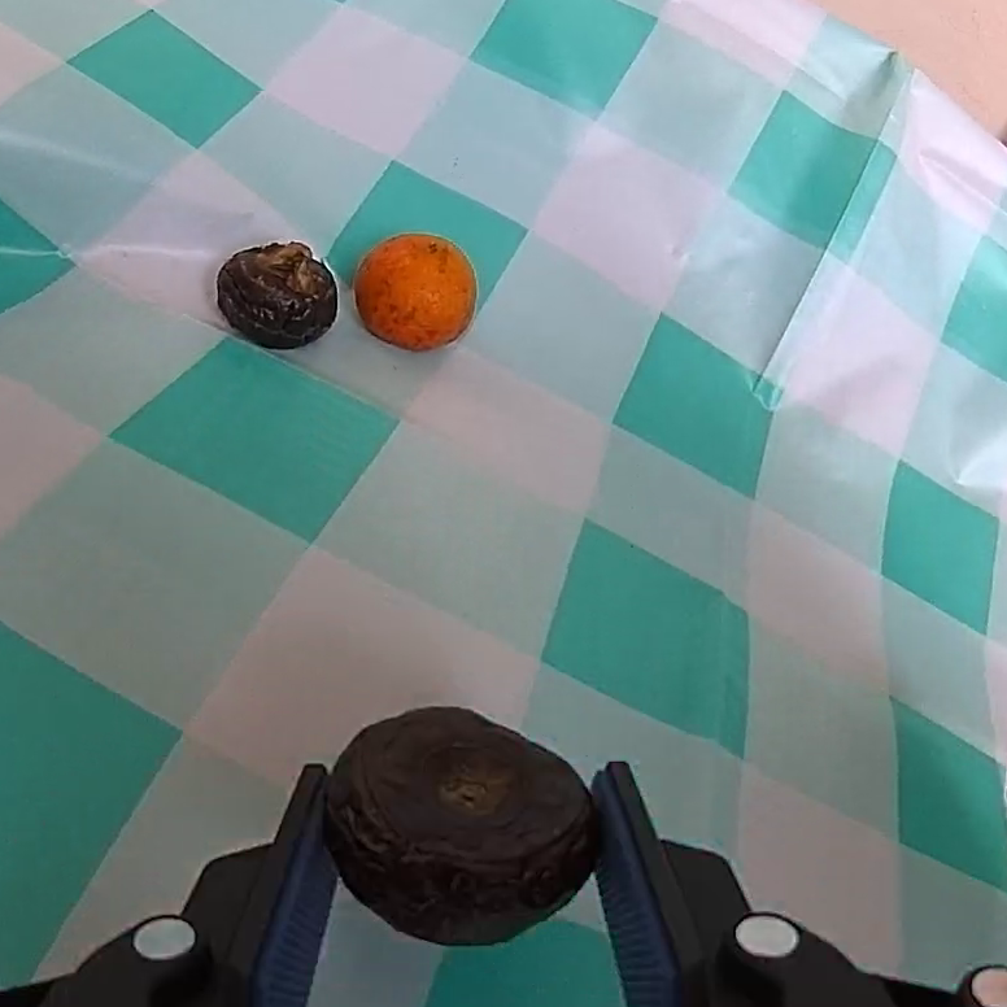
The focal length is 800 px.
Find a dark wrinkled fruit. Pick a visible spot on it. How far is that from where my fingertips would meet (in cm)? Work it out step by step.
Where the fingertips would meet: at (469, 801), depth: about 13.1 cm
Dark wrinkled fruit: at (456, 824), depth: about 10.6 cm
Forward = object depth - fingertip depth = 10.6 - 13.1 = -2.5 cm
Right of the fingertips: about -0.2 cm
Down from the fingertips: about -0.3 cm
Straight-line distance = sqrt(forward^2 + right^2 + down^2) = sqrt((-2.5)^2 + (-0.2)^2 + (-0.3)^2) = 2.5 cm
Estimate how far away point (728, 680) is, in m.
0.204
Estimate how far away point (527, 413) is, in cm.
25.0
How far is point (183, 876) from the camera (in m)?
0.120
